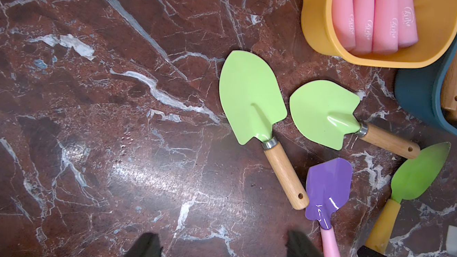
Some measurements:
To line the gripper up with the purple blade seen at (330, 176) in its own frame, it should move 0.142 m right and 0.119 m down.
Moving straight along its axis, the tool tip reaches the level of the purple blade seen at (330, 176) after 0.174 m.
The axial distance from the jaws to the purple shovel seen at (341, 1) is 0.212 m.
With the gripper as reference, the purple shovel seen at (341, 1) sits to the right.
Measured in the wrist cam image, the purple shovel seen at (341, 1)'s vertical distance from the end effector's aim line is 0.076 m up.
